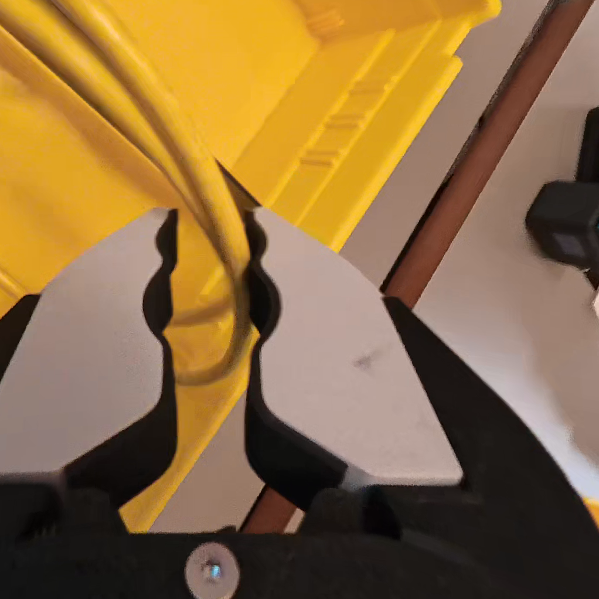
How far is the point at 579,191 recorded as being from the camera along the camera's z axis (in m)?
0.428

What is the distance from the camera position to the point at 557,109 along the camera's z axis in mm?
432

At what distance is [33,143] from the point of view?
19.9 centimetres

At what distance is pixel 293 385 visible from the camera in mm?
79

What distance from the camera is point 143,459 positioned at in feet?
0.236

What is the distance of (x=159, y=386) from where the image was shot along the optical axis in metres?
0.074

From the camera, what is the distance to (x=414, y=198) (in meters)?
0.379

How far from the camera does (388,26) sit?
0.823 ft
